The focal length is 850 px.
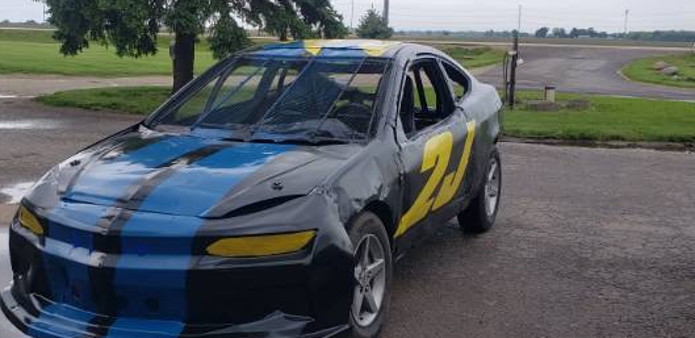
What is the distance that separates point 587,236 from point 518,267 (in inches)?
50.9

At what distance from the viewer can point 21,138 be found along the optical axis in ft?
40.5

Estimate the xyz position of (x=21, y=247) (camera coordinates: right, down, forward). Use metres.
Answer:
(-1.60, 0.39, 4.09)

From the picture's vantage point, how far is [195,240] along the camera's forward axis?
11.9 ft

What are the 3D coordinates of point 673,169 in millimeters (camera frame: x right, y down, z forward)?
(4013, 4, 10873)

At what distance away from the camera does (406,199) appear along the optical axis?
4930 mm

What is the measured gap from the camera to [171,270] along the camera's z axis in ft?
11.8

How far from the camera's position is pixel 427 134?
5.43m

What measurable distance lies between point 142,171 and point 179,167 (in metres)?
0.18

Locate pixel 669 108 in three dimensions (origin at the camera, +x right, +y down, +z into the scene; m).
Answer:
(6.84, -1.28, 18.77)

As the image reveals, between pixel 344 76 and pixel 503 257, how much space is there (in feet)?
6.44

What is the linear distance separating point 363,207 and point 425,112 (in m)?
1.96

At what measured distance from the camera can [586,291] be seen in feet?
18.4

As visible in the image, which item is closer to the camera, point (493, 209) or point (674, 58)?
point (493, 209)

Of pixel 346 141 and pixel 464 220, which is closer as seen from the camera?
pixel 346 141

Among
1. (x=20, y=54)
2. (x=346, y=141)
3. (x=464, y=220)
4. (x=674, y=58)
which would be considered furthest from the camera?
(x=674, y=58)

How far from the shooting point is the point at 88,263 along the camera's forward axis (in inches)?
145

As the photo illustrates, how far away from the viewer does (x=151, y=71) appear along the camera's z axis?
116 feet

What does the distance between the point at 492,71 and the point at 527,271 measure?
33227mm

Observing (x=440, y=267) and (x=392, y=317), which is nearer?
(x=392, y=317)

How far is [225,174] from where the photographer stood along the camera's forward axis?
163 inches

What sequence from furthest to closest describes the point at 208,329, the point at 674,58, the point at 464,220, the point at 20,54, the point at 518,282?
the point at 674,58
the point at 20,54
the point at 464,220
the point at 518,282
the point at 208,329

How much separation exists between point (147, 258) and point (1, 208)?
441cm
